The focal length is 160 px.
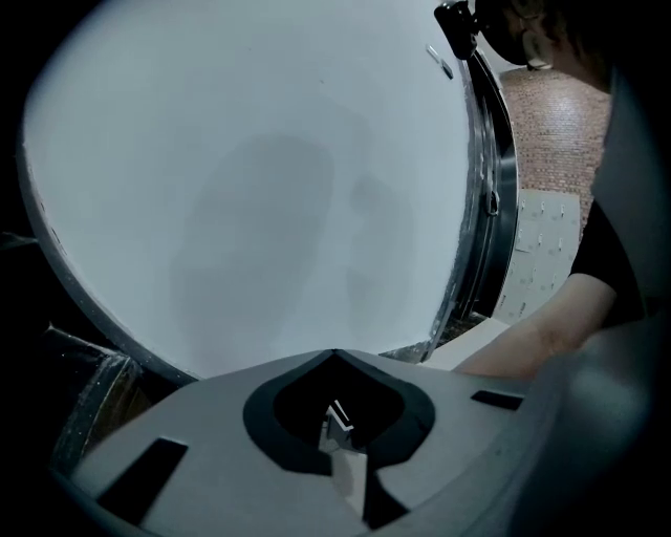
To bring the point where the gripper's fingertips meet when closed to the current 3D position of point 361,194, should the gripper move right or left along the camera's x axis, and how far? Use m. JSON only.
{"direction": "right", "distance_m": 0.041}

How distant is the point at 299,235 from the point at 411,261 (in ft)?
0.996

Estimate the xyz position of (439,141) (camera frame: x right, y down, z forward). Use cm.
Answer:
(32.3, -38.1, 36.4)

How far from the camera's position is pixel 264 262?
238 millimetres

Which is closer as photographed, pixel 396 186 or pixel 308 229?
pixel 308 229

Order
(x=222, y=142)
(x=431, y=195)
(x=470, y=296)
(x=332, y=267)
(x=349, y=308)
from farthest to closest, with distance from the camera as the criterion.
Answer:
(x=470, y=296)
(x=431, y=195)
(x=349, y=308)
(x=332, y=267)
(x=222, y=142)

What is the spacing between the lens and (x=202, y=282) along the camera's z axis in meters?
0.199

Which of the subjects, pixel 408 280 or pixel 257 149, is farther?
pixel 408 280

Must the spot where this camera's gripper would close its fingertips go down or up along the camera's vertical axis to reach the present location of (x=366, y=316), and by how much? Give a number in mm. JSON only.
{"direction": "down", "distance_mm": 74}

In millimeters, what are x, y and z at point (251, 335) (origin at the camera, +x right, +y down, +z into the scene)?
(-151, 128, 249)

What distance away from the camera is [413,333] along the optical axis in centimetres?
49.7

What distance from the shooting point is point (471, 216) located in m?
0.488

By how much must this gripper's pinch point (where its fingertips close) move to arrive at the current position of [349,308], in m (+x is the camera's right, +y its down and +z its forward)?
(0.023, 0.046, 0.228)

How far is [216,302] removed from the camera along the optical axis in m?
0.213

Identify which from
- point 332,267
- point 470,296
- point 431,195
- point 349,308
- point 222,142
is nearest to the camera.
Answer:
point 222,142

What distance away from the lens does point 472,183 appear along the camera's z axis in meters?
0.471

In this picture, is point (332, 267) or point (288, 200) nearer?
point (288, 200)

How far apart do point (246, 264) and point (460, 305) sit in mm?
1748

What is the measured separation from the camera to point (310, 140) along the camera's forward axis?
0.223 m

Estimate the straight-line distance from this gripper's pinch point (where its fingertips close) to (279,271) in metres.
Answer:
0.178

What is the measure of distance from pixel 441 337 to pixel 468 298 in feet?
2.311

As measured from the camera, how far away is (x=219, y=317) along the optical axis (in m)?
0.219

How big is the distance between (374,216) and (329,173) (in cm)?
12.5

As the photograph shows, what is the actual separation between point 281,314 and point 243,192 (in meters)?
0.210

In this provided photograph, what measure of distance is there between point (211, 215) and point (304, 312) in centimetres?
22.4

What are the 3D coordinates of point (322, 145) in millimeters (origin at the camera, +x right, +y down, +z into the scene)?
(-22, -202, 233)

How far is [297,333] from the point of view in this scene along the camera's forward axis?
292 mm
